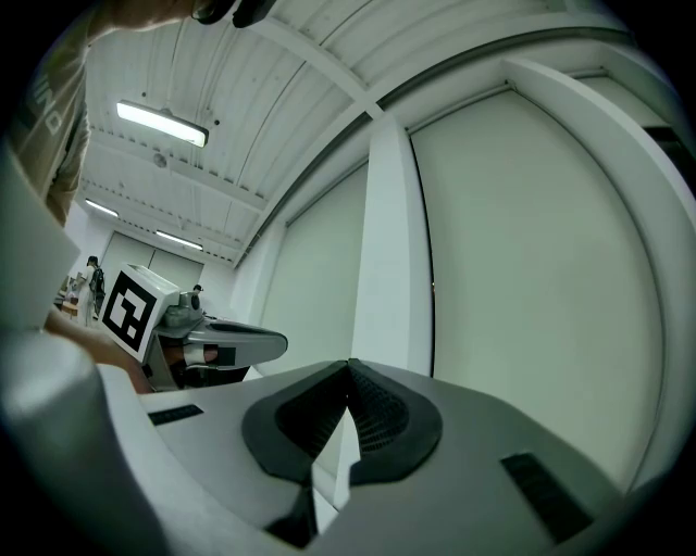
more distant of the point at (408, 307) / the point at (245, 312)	point at (245, 312)
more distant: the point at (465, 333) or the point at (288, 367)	point at (288, 367)
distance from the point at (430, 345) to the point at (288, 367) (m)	0.954
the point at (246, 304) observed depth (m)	1.793
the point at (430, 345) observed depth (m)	0.472
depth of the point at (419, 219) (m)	0.580
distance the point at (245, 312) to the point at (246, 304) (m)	0.105
